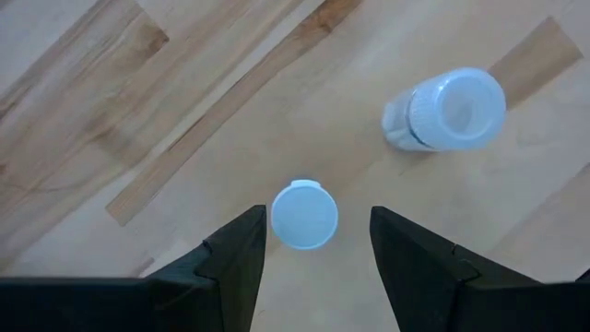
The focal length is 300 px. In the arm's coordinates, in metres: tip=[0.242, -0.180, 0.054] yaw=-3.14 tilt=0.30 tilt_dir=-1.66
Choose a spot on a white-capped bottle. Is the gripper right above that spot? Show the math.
White-capped bottle: at (445, 115)
Going straight down, the gripper lands at: (320, 213)
Gap right in the picture ≈ 0.048 m
Gap up in the picture ≈ 0.039 m
Picture right, in the arm's axes = (cos(yaw), sin(yaw)) = (cos(-3.14), sin(-3.14)) = (-1.000, -0.002)
Picture up, in the arm's axes = (-sin(yaw), cos(yaw)) = (0.002, -1.000)
Move = gap right × picture right + gap up × picture up = 0.048 × (-1.000, -0.002) + 0.039 × (0.002, -1.000) = (-0.048, -0.039) m
New position = tip + move = (0.242, -0.180) + (-0.048, -0.039) = (0.194, -0.219) m
Distance to move = √((-0.048)² + (-0.039)²) = 0.062 m
Lined up (within 0.02 m)? 0.062 ≥ 0.02, so no
